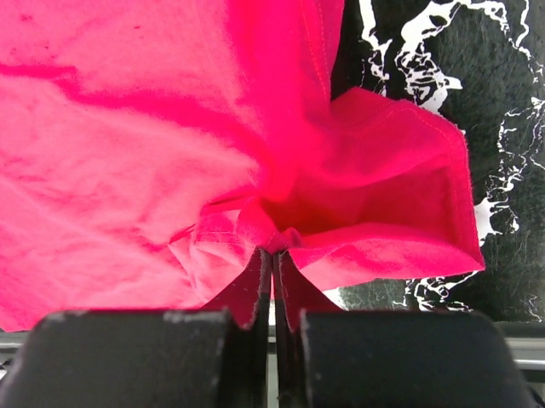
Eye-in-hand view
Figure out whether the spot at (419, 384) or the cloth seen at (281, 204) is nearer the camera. The spot at (419, 384) is nearer.
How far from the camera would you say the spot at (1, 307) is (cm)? About 45.0 centimeters from the camera.
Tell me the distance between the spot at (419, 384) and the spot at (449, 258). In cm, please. 16.9 centimeters
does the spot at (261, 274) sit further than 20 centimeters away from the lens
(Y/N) N
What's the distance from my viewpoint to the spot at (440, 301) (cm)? Approximately 24.2 centimeters.
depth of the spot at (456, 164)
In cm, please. Maybe 17.5 centimeters.
